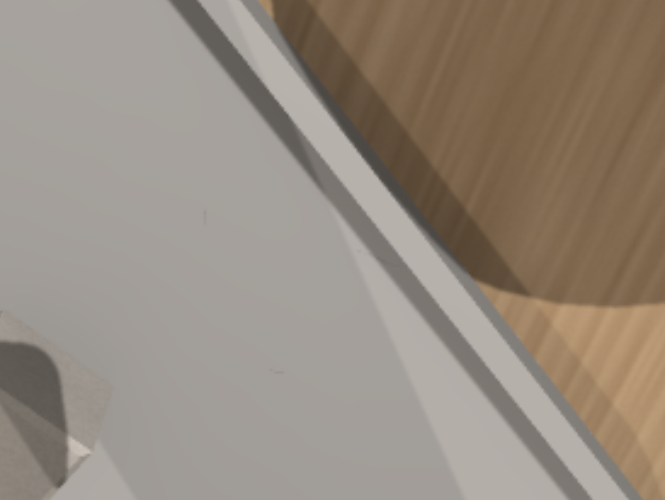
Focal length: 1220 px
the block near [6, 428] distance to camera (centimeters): 17
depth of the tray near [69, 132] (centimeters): 17
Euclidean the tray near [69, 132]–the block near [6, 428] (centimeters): 4
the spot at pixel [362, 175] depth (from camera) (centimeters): 17
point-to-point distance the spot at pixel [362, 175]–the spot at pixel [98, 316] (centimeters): 5
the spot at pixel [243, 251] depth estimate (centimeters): 18
